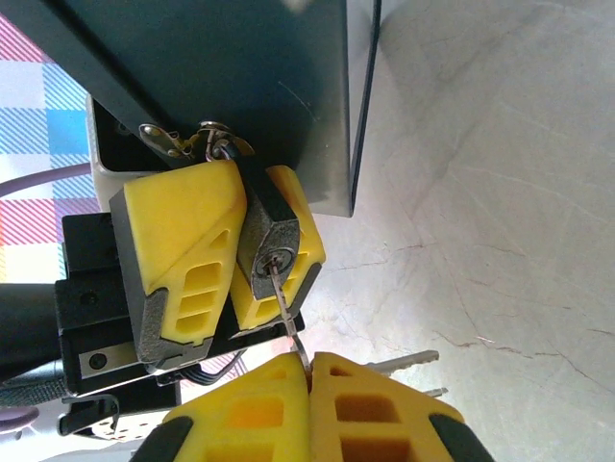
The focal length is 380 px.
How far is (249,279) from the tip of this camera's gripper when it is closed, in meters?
0.034

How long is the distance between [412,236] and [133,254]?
0.149 metres

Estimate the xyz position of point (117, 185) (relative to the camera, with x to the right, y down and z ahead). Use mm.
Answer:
(-83, -21, 169)

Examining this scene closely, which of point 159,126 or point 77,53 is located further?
point 159,126

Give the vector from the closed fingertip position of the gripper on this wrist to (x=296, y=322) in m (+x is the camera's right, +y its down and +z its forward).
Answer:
(-0.005, 0.007, 0.083)

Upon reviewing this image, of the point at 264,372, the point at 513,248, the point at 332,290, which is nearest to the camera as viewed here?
the point at 264,372

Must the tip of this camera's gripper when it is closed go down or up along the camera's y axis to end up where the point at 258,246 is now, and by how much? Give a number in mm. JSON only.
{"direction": "up", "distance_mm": 31}

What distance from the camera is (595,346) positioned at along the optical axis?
12.1 centimetres

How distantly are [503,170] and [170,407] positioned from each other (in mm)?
237

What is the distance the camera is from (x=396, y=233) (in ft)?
0.727

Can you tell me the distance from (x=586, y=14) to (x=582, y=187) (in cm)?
5.3

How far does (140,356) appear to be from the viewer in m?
0.123

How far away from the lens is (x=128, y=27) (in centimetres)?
7.9

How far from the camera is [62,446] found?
0.259 metres

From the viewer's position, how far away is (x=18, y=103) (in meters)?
0.718

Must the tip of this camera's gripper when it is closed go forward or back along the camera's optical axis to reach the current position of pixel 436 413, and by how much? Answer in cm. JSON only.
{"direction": "back", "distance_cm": 3.0}

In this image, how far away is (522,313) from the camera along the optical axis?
14.5 centimetres

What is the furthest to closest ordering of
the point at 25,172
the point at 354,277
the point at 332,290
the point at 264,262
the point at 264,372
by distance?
the point at 25,172 > the point at 332,290 > the point at 354,277 > the point at 264,262 > the point at 264,372

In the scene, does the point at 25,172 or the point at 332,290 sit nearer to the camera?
the point at 332,290

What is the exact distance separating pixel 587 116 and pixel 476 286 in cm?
7.9

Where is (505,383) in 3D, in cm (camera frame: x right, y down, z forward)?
(8.4, 6.2, 15.4)

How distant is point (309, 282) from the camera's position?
139mm

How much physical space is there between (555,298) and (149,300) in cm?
13.4

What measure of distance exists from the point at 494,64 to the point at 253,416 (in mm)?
155

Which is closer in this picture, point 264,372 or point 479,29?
point 264,372

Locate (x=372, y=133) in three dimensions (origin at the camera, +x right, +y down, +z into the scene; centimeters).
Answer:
(4.4, -6.3, 24.0)

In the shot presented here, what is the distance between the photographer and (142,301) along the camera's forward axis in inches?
4.09
